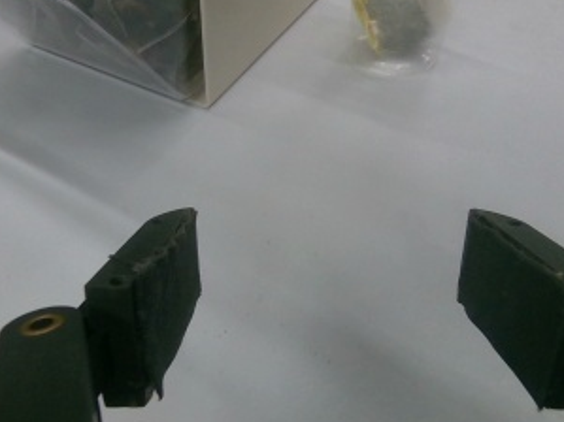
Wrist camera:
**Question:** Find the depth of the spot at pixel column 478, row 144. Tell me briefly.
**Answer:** About 18.5 cm.

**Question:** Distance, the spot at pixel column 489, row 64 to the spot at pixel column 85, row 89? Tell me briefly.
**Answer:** About 21.4 cm apart.

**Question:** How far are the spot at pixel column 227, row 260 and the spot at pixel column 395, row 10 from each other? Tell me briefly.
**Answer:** Just about 14.1 cm.

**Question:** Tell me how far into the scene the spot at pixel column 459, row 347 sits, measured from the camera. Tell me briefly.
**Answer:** 13.5 cm, roughly.

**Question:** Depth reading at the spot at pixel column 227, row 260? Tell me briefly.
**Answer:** Depth: 15.6 cm.

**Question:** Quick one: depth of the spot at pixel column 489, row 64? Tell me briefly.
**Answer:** It's roughly 21.7 cm from the lens.

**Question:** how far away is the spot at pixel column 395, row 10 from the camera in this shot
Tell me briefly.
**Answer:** Approximately 19.1 cm.

